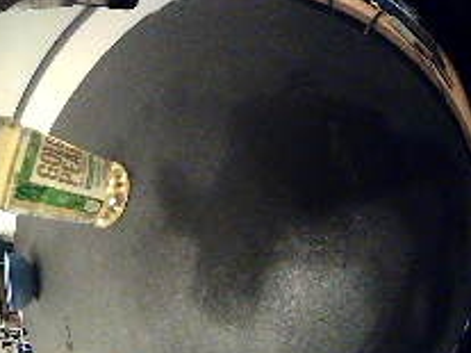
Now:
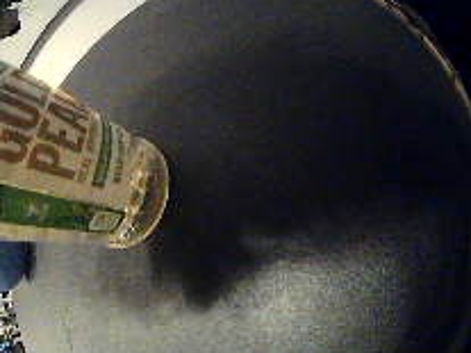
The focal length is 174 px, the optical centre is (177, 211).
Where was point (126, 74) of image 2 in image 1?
[82, 143]
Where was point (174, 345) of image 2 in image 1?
[111, 298]
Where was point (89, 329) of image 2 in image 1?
[77, 310]
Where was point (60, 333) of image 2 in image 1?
[62, 328]
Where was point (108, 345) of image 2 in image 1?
[86, 316]
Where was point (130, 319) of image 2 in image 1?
[94, 291]
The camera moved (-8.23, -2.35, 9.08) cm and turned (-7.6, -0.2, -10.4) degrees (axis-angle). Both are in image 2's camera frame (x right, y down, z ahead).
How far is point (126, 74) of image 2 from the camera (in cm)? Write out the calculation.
Same point in image 1: (82, 143)
Lens distortion: too large to triangulate
Depth ≈ 16.9 cm
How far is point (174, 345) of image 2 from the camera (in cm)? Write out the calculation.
Same point in image 1: (111, 298)
Lens distortion: too large to triangulate
Depth ≈ 8.7 cm
